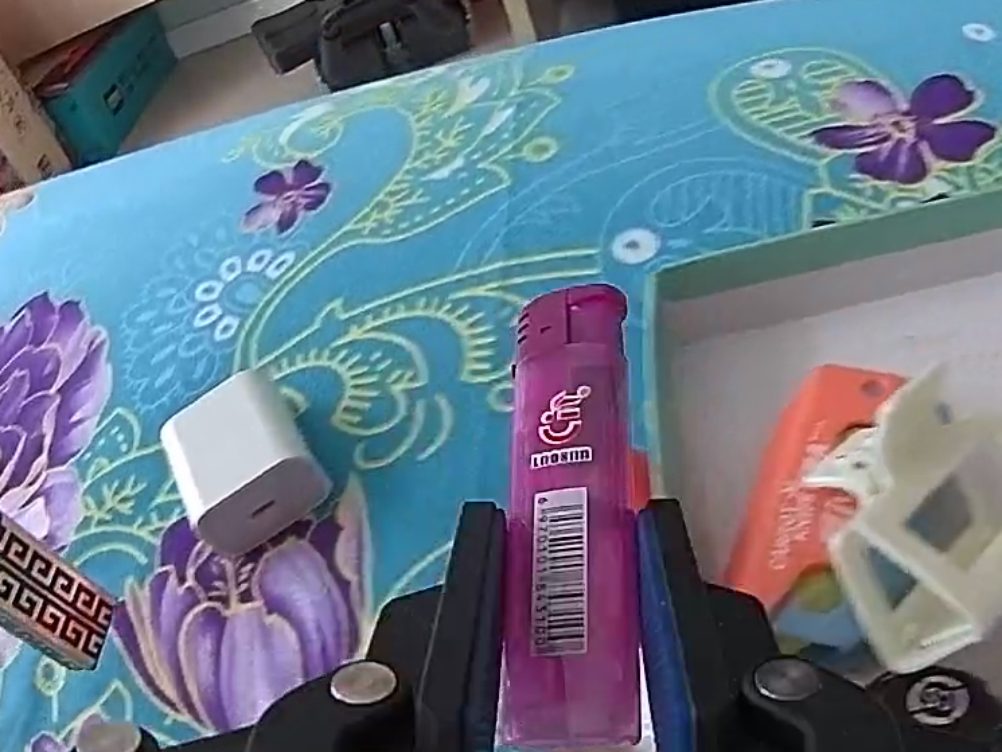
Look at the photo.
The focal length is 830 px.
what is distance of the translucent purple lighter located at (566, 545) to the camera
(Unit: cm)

11.6 centimetres

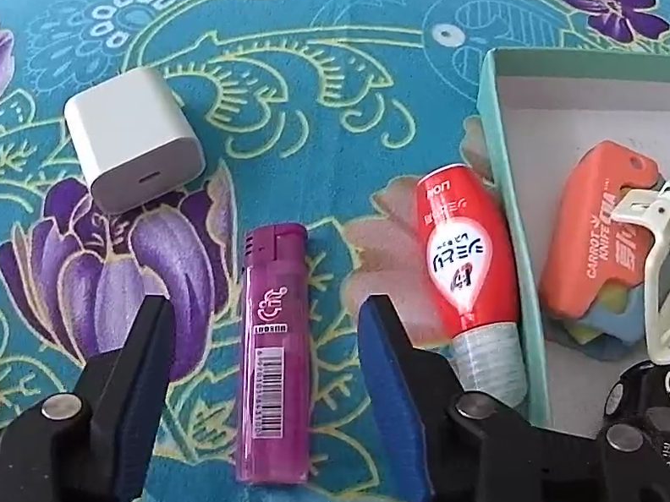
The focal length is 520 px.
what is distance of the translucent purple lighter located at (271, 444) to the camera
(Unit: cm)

12.4 centimetres

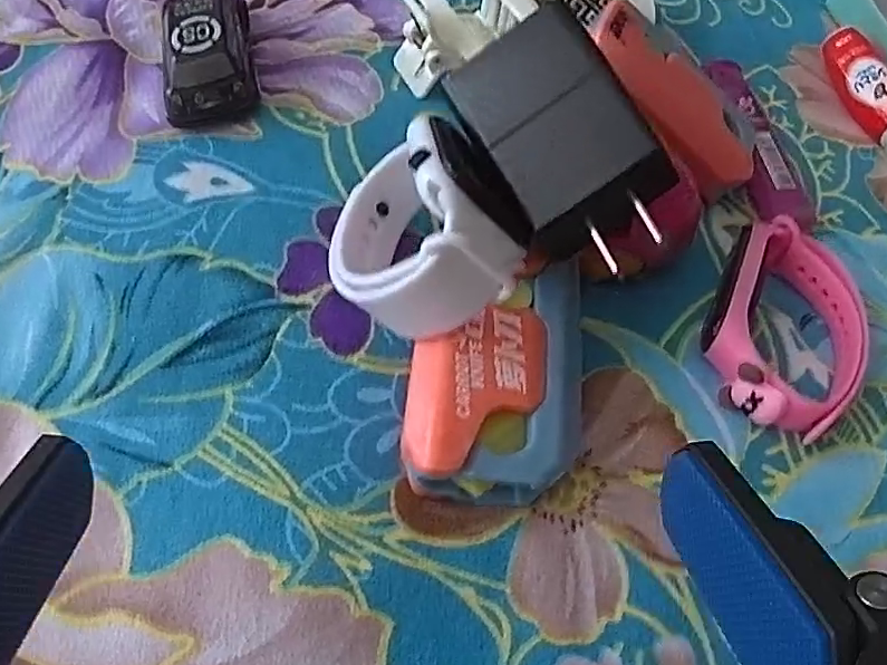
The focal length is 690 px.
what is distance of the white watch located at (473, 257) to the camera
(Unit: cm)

15.1 centimetres

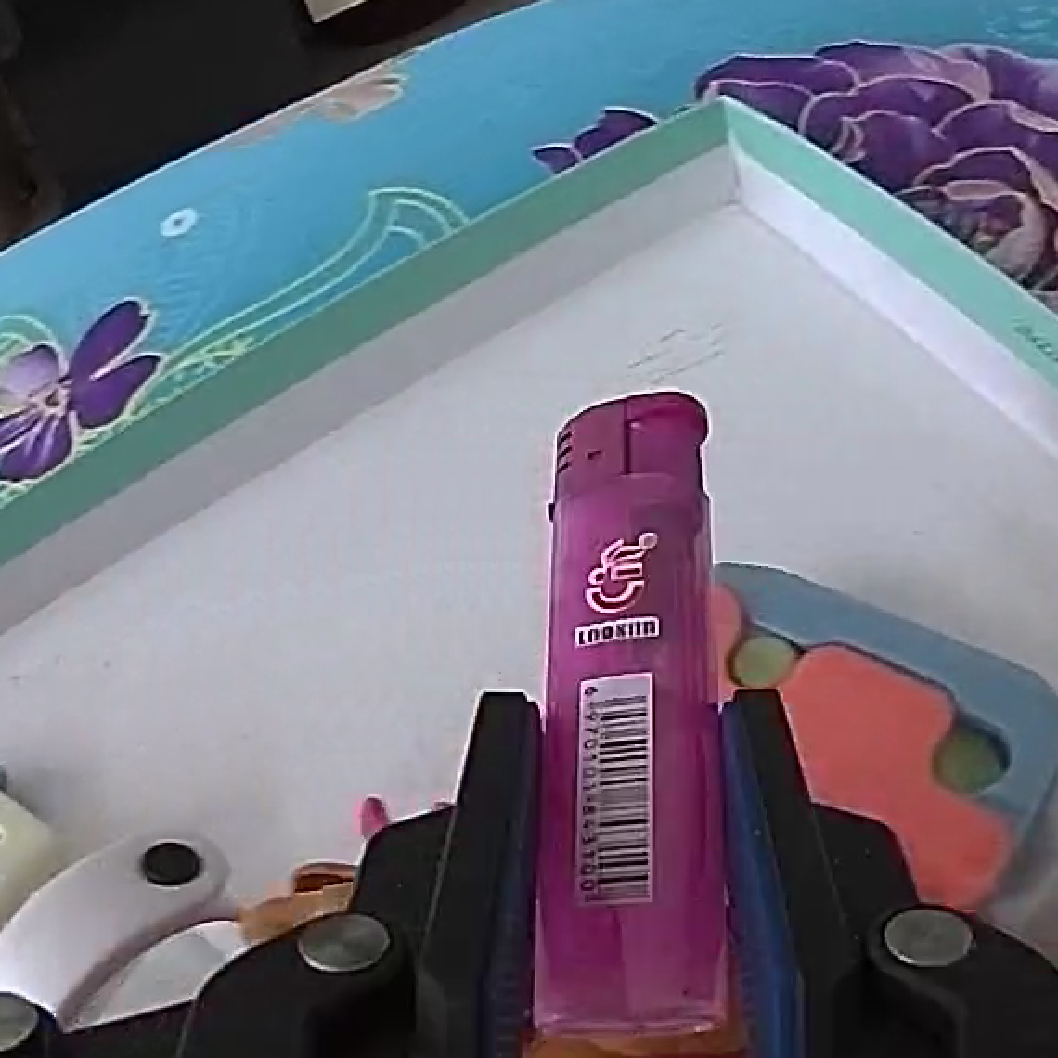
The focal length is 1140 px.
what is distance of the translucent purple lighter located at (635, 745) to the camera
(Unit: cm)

11.7 centimetres

